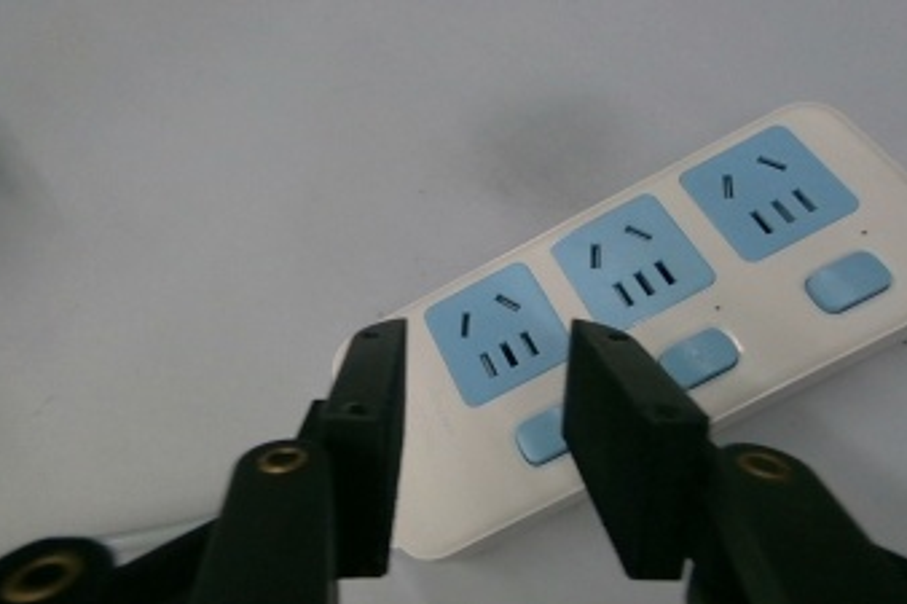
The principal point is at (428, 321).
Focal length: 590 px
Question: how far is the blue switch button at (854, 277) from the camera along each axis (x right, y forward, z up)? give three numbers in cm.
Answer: (10.7, 14.6, 1.1)

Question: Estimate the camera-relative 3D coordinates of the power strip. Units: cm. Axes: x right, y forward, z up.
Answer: (9.3, 15.4, 1.8)

